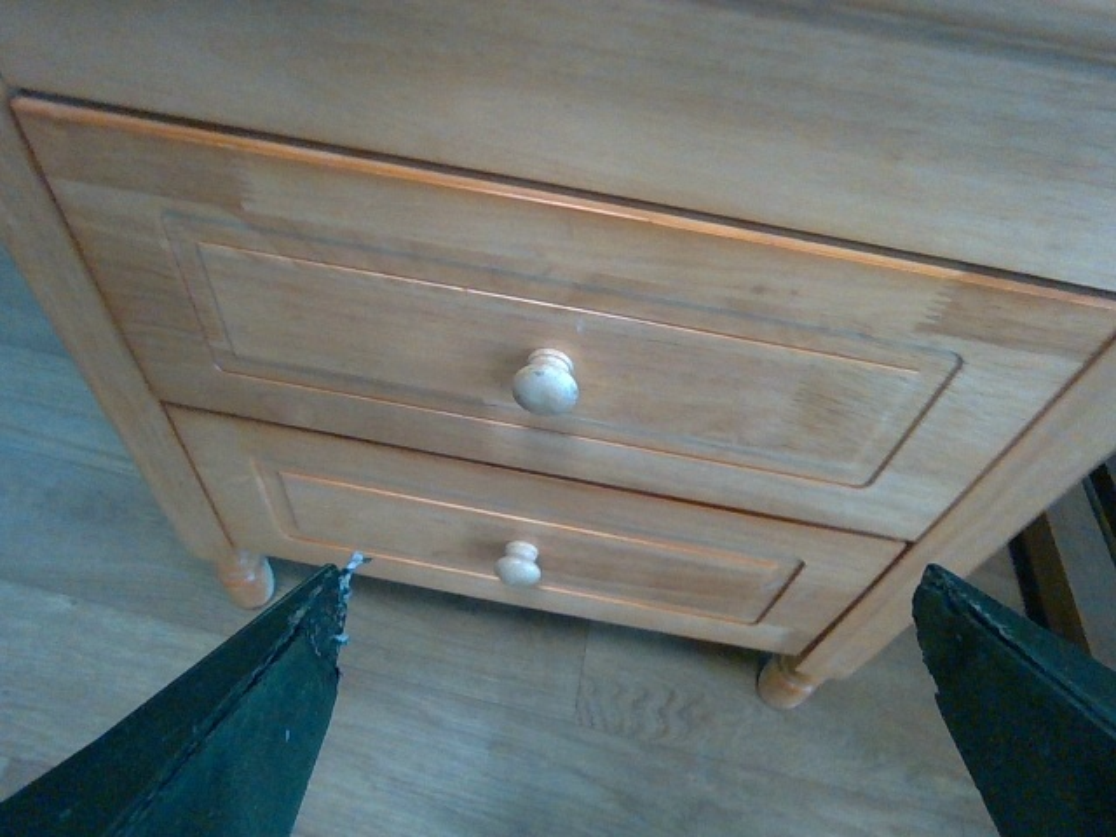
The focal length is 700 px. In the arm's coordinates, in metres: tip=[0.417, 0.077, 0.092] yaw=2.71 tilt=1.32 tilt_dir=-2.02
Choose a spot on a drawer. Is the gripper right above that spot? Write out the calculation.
Drawer: at (680, 567)
Going straight down, the gripper lands: below the image
Gap right in the image ≈ 0.077 m
Gap up in the image ≈ 0.161 m
Image right, in the arm's axes = (cos(yaw), sin(yaw)) = (cos(2.71), sin(2.71)) = (-0.908, 0.418)
Image up, in the arm's axes = (-sin(yaw), cos(yaw)) = (-0.418, -0.908)
Move = gap right × image right + gap up × image up = 0.077 × (-0.908, 0.418) + 0.161 × (-0.418, -0.908) = (-0.137, -0.114) m
New position = tip + move = (0.417, 0.077) + (-0.137, -0.114) = (0.280, -0.037) m
Distance to move = √((-0.137)² + (-0.114)²) = 0.178 m
Lined up (within 0.02 m)? 0.178 ≥ 0.02, so no
